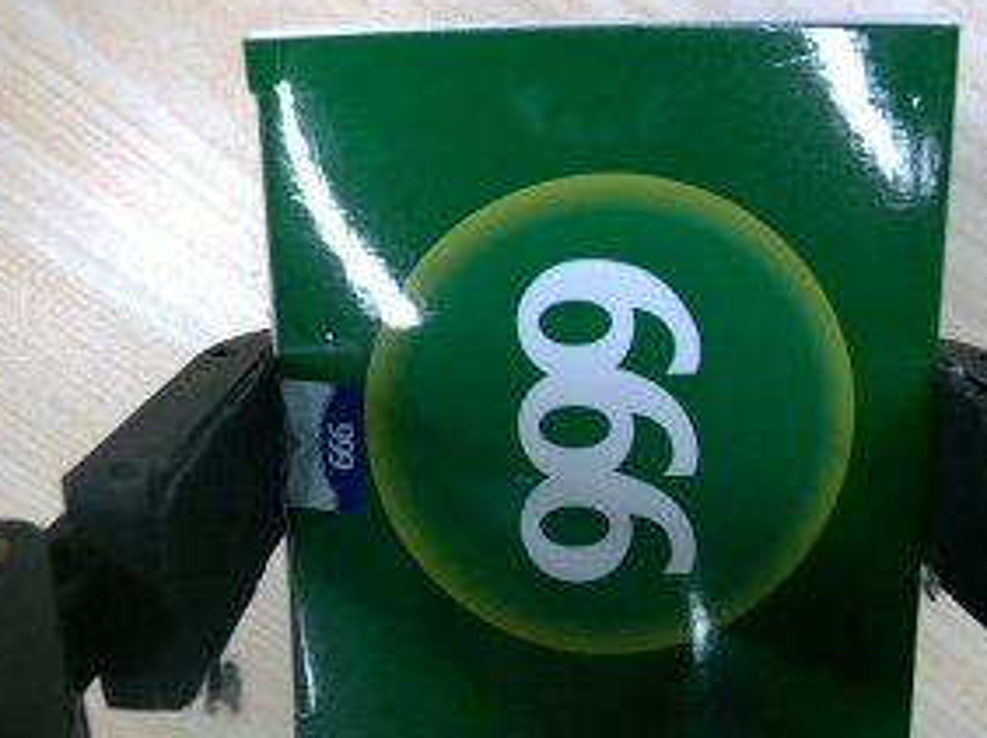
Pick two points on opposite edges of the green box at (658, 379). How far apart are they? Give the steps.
Real size ≈ 6.4 cm
Endpoints: (311, 382), (924, 378)
Size in the image = sqrt((924 - 311)^2 + (382 - 378)^2) = 613 px
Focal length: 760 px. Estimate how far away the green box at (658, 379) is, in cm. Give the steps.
Depth = focal length * real size / size in the image = 760 * 6.4 / 613 = 7.9 cm
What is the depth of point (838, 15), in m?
0.15
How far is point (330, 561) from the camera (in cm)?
8.4
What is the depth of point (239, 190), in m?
0.16
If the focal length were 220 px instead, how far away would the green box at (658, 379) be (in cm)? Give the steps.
Depth = focal length * real size / size in the image = 220 * 6.4 / 613 = 2.3 cm
